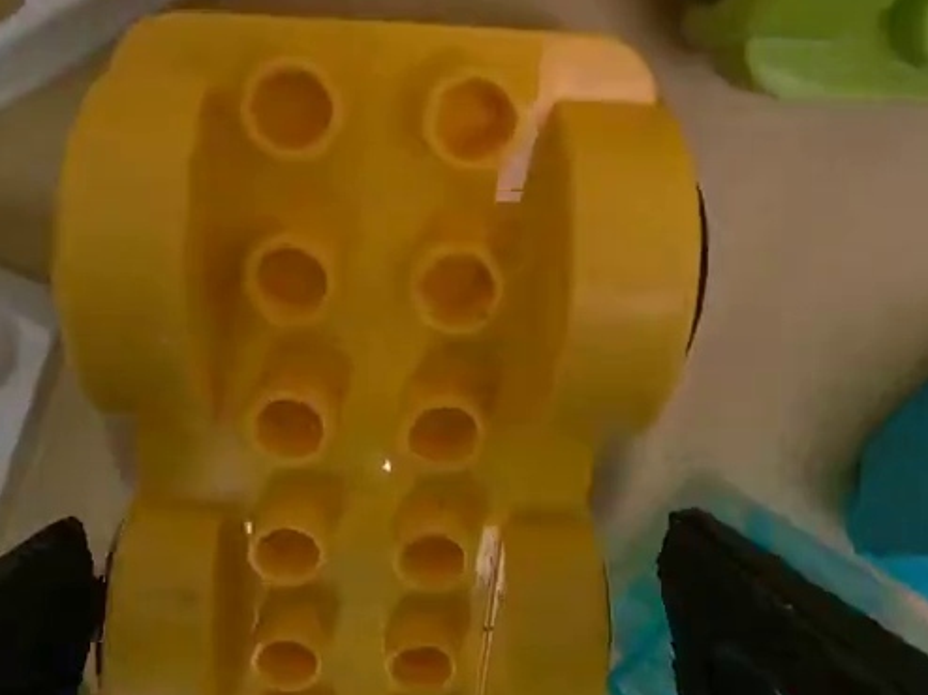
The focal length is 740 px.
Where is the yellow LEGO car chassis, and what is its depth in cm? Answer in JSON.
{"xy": [361, 303], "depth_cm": 7.5}
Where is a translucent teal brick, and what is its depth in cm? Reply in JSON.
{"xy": [647, 671], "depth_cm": 11.3}
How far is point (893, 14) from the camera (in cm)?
6.6
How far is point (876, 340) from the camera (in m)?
0.101
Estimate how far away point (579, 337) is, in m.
0.067
